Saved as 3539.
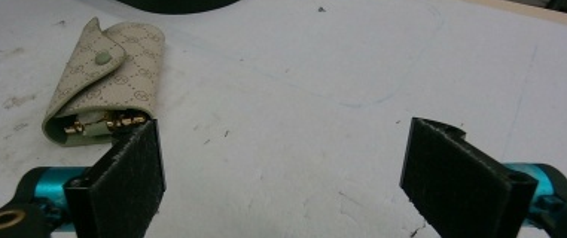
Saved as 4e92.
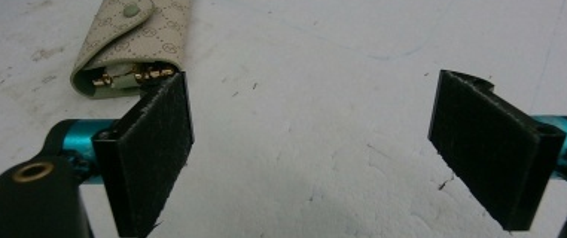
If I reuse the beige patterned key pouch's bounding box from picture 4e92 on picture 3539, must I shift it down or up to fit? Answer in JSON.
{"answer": "down"}

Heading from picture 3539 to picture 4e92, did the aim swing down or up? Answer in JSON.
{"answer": "down"}

